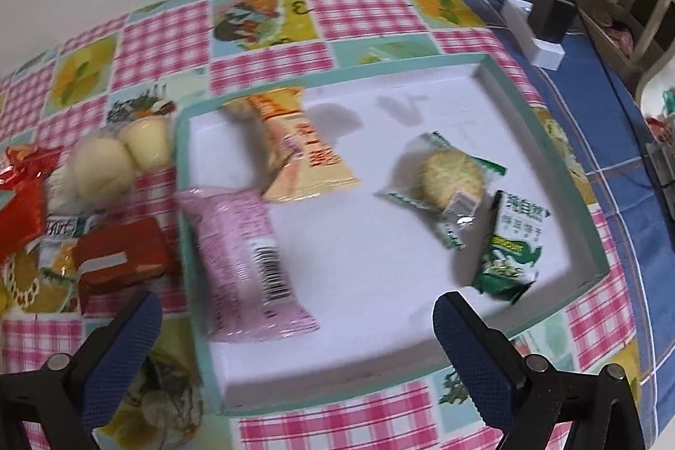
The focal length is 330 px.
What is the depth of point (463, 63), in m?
0.270
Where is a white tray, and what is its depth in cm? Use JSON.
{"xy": [395, 274], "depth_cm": 20.8}
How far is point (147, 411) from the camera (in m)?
0.178
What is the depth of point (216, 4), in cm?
36.1
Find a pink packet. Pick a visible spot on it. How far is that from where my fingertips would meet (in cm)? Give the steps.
Where the fingertips would meet: pixel (297, 285), depth ≈ 12.9 cm
Pink packet: pixel (246, 252), depth ≈ 18.5 cm
Ahead = object depth − fingertip depth = 18.5 − 12.9 = 5.6 cm
Right of the fingertips ≈ -2.8 cm
Down from the fingertips ≈ -0.4 cm
Distance = √(ahead² + right² + down²) = √(5.6² + (-2.8)² + (-0.4)²) = 6.3 cm
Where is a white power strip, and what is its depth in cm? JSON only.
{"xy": [545, 55], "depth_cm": 27.7}
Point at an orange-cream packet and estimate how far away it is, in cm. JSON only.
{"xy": [299, 151], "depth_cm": 20.9}
